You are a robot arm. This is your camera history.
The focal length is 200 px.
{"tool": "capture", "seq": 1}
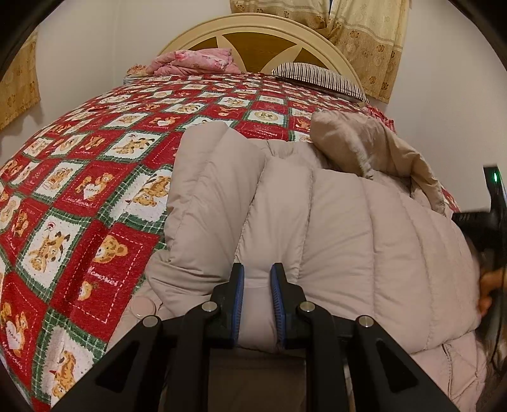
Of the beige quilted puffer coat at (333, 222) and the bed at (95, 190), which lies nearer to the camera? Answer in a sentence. In the depth comparison of the beige quilted puffer coat at (333, 222) and the bed at (95, 190), the closer one is the beige quilted puffer coat.
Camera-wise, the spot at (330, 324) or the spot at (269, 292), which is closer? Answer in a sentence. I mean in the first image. From the camera's viewpoint, the closer of the spot at (330, 324) and the spot at (269, 292) is the spot at (330, 324).
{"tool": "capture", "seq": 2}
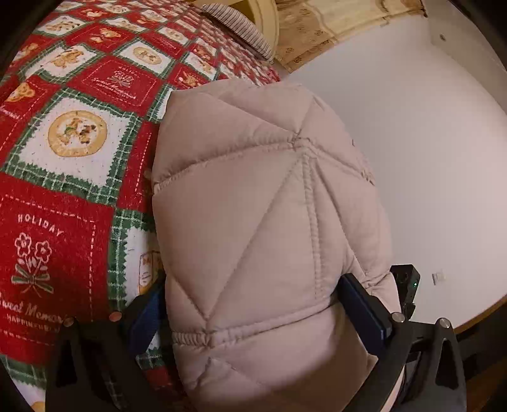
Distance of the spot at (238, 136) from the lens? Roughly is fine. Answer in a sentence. In camera coordinates, the spot at (238, 136) has a depth of 9 centimeters.
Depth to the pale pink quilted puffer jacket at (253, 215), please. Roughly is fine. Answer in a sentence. The image puts the pale pink quilted puffer jacket at (253, 215) at a depth of 8 centimeters.
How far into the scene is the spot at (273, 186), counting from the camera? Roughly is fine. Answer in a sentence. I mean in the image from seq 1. The spot at (273, 186) appears at a camera distance of 15 centimeters.
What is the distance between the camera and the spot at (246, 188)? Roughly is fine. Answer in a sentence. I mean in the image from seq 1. The estimated depth of the spot at (246, 188) from the camera is 14 centimeters.
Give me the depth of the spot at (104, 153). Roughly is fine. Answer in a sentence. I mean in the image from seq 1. The distance between the lens and the spot at (104, 153) is 20 centimeters.
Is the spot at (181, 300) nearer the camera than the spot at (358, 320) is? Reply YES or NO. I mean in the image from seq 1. NO.
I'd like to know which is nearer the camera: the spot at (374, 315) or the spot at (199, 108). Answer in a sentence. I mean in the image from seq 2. From the camera's viewpoint, the closer of the spot at (374, 315) and the spot at (199, 108) is the spot at (374, 315).
